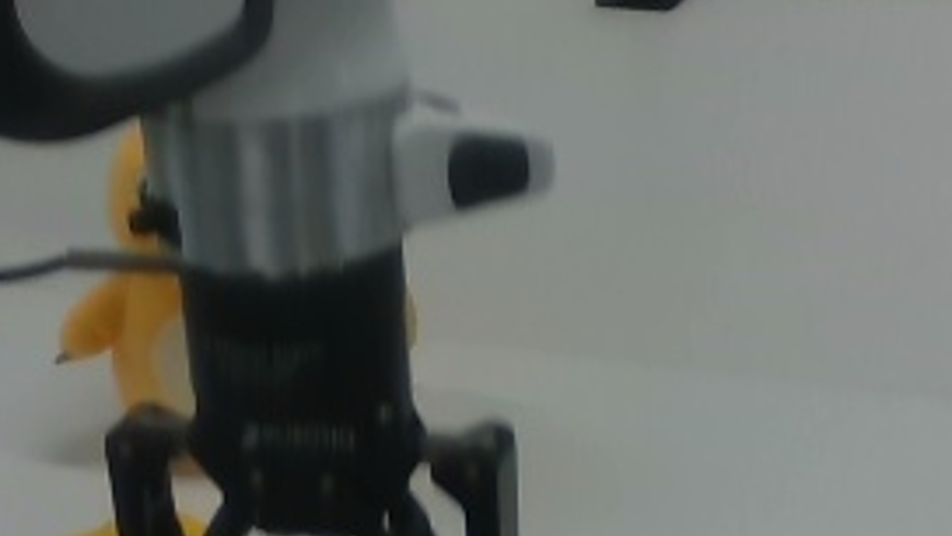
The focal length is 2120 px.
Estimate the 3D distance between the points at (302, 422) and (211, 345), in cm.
3.8
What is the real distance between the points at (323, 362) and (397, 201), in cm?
5.6
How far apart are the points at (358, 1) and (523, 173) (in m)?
0.088
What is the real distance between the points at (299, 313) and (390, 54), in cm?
8.5
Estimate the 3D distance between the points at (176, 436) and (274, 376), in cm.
7.1
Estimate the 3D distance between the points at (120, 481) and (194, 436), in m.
0.034
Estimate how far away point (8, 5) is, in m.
0.561
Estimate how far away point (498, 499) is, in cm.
70.5
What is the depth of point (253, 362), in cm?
67.6
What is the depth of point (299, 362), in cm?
67.4
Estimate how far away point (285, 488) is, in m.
0.722
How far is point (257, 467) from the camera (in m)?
0.713
